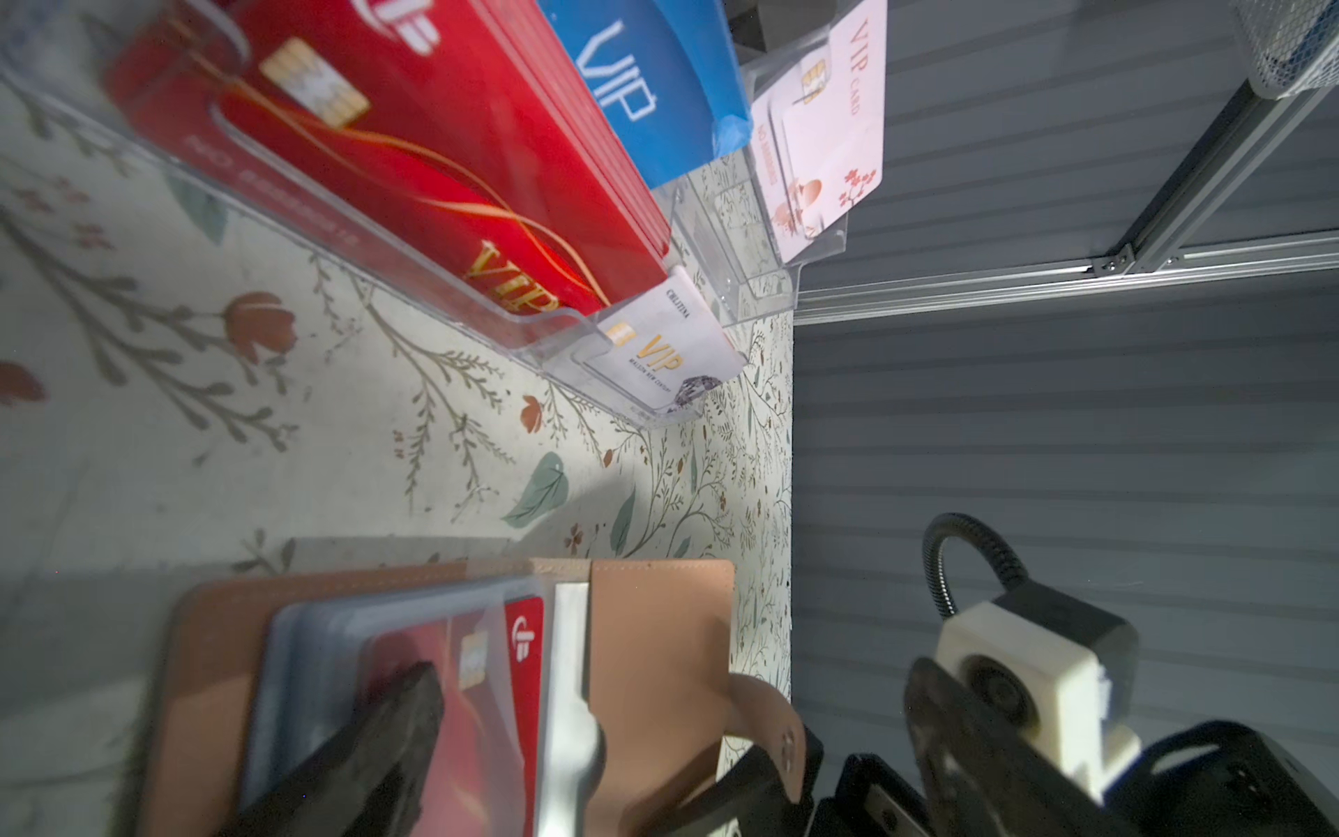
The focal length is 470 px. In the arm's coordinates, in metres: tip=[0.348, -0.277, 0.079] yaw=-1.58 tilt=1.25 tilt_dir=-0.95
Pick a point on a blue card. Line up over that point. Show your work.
Blue card: at (637, 88)
Going straight down, the gripper lands at: (480, 660)
Gap right in the image ≈ -0.004 m
Gap up in the image ≈ 0.123 m
Image right, in the arm's axes = (cos(yaw), sin(yaw)) = (cos(-1.58), sin(-1.58)) = (-0.009, -1.000)
Image up, in the arm's axes = (-sin(yaw), cos(yaw)) = (1.000, -0.009)
Move = gap right · image right + gap up · image up = -0.004 · (-0.009, -1.000) + 0.123 · (1.000, -0.009) = (0.123, 0.003) m
Goal = tip + move = (0.348, -0.277) + (0.123, 0.003) = (0.471, -0.274) m
Length of the move = √(0.123² + 0.003²) = 0.123 m
Lined up already (within 0.02 m)? 0.123 ≥ 0.02, so no
